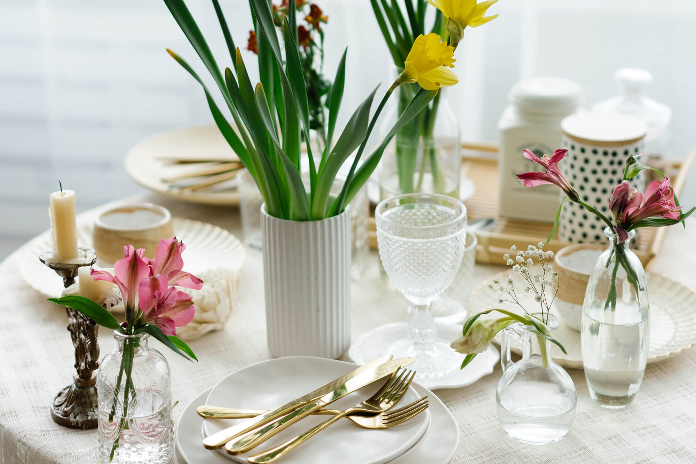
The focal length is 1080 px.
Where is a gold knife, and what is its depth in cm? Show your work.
Location: (285, 407)
Endpoints: (203, 445), (391, 356)
Size in pixels = √((391 - 203)² + (445 - 356)²) = 208 px
Real size ≈ 16.6 cm
Distance = focal length · real size / size in pixels = 1080 · 16.6 / 208 = 86.2 cm
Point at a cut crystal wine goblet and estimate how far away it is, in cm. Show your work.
Location: (421, 268)
Endpoints: (417, 193), (428, 378)
Size in pixels = √((428 - 417)² + (378 - 193)²) = 185 px
Real size ≈ 17.2 cm
Distance = focal length · real size / size in pixels = 1080 · 17.2 / 185 = 100.4 cm
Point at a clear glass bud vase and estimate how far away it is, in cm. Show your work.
Location: (615, 325)
Endpoints: (612, 407), (615, 235)
Size in pixels = √((615 - 612)² + (407 - 235)²) = 172 px
Real size ≈ 14.8 cm
Distance = focal length · real size / size in pixels = 1080 · 14.8 / 172 = 92.9 cm
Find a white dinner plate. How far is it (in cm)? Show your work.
Location: (299, 383)
Endpoints: (213, 387), (416, 439)
Size in pixels = √((416 - 213)² + (439 - 387)²) = 210 px
Real size ≈ 17.4 cm
Distance = focal length · real size / size in pixels = 1080 · 17.4 / 210 = 89.5 cm
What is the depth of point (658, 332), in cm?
105.3
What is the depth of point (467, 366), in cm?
100.5
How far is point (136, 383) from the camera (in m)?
0.866
